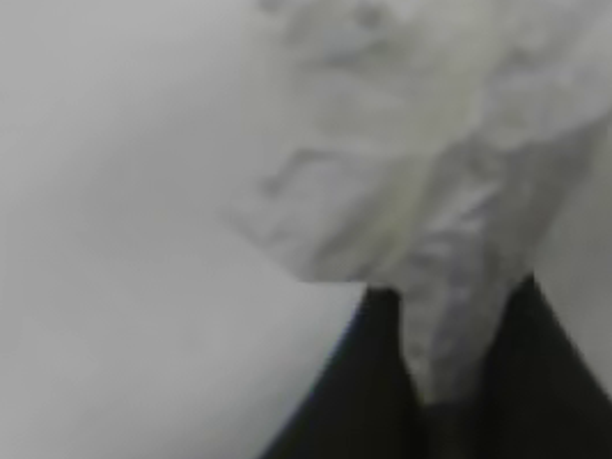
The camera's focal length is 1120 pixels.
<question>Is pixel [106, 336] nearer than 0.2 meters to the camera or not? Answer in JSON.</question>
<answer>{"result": true}</answer>
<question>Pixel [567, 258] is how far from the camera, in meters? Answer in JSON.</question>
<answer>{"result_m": 0.144}</answer>
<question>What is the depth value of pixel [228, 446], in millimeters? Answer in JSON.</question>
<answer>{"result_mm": 161}</answer>
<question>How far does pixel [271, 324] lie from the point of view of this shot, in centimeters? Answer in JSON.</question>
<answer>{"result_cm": 15.3}</answer>
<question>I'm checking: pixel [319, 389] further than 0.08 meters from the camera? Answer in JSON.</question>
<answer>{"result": true}</answer>
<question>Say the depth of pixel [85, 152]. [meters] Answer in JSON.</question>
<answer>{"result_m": 0.151}</answer>
